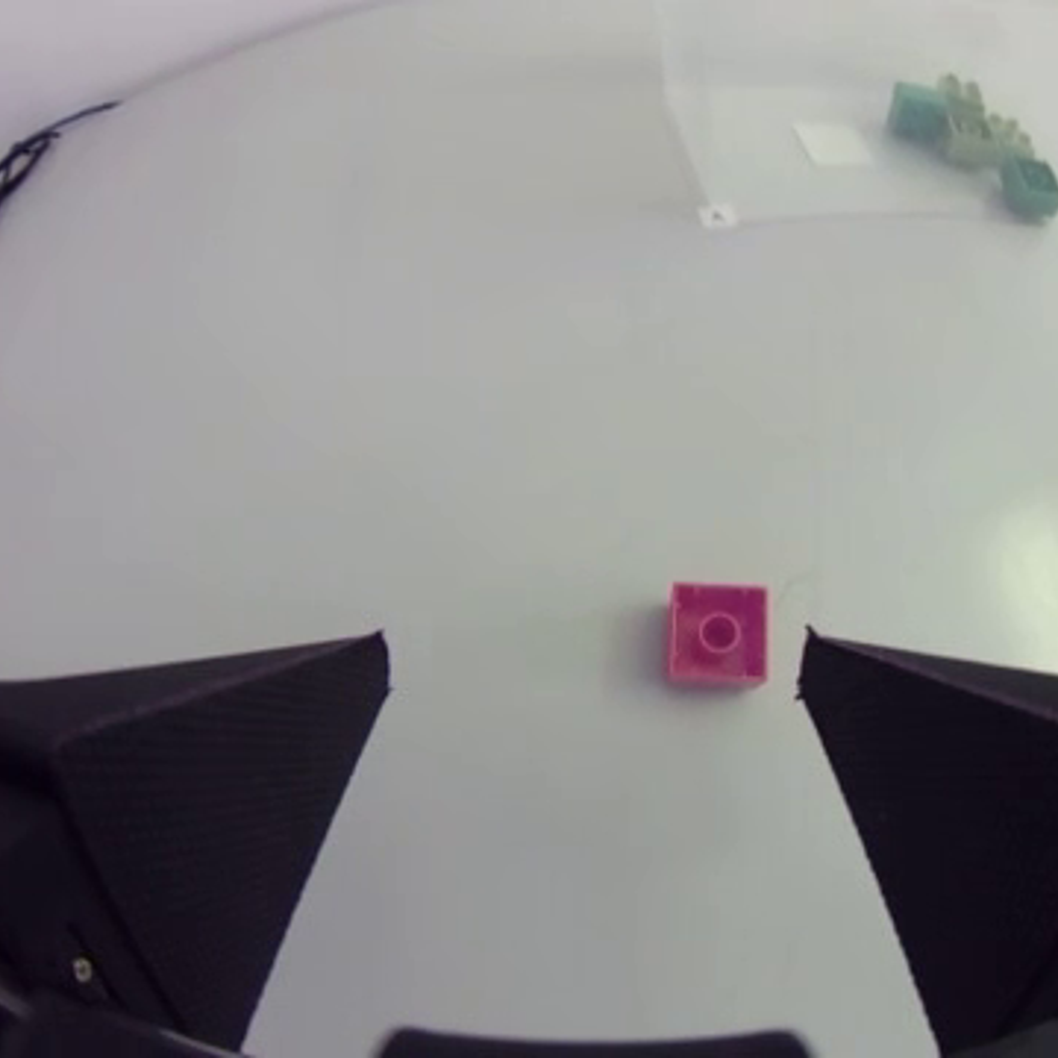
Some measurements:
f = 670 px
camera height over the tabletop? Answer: approx. 9.1 inches
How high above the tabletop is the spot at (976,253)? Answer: approx. 0.0 inches
